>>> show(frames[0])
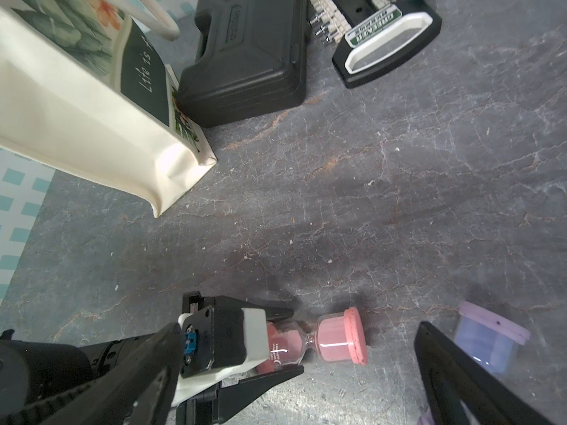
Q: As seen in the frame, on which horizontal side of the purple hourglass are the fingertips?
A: Left.
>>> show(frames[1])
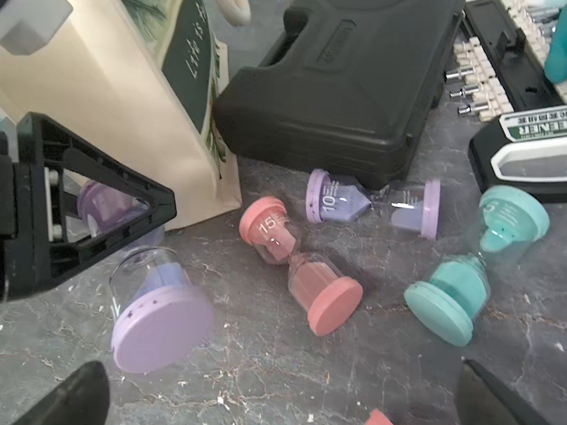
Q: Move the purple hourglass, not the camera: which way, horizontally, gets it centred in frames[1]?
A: Right.
